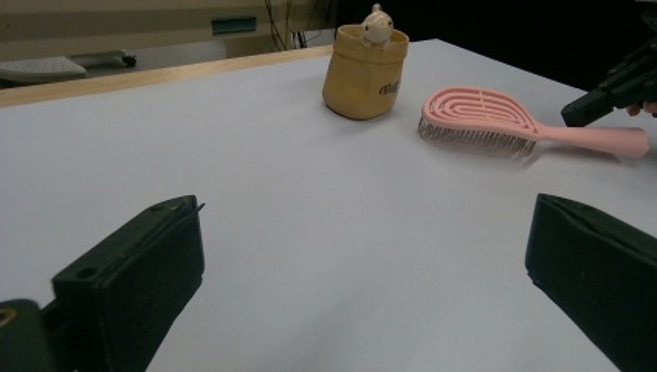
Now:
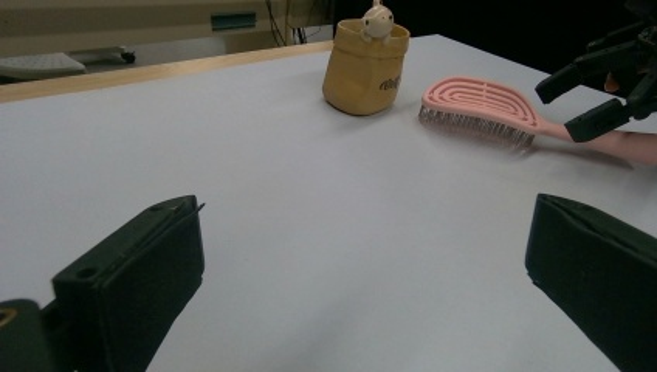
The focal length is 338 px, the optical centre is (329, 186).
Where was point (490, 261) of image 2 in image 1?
[488, 264]
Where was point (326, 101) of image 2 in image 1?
[326, 105]
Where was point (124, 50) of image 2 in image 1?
[125, 54]
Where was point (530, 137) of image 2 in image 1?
[532, 143]
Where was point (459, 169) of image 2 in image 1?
[458, 173]
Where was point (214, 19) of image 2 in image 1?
[215, 23]
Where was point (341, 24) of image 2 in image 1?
[341, 29]
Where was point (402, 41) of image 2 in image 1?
[401, 46]
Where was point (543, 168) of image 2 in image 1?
[541, 172]
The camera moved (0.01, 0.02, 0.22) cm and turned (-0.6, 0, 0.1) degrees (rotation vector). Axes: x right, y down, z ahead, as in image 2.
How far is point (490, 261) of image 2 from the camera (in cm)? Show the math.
In image 1: (488, 264)
Lens distortion: small
With the camera's turn undone = (488, 264) rotated by (0.6, 0, -0.1) degrees = (488, 260)
Shift in x = 488 - 490 = -2 px, too small to triangulate
Depth ≈ 21.4 cm
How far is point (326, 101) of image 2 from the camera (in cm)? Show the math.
In image 1: (326, 105)
Lens distortion: small
With the camera's turn undone = (326, 105) rotated by (0.6, 0, -0.1) degrees = (326, 101)
Shift in x = 326 - 326 = 0 px, too small to triangulate
Depth ≈ 36.9 cm
